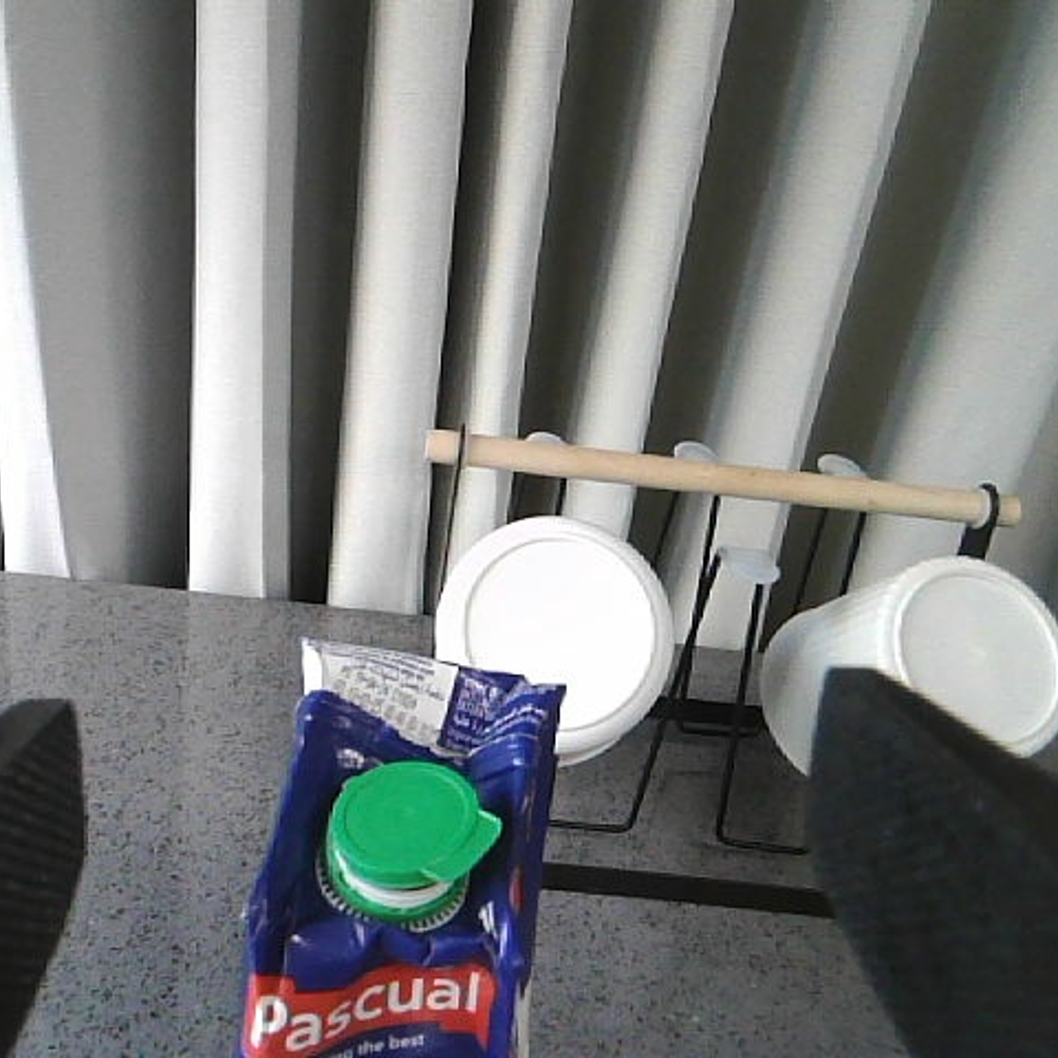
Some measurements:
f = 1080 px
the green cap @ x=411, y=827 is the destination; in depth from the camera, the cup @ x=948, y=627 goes closer
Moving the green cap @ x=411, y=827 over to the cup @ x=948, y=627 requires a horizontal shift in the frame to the right.
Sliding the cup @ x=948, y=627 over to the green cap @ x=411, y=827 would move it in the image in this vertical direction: down.
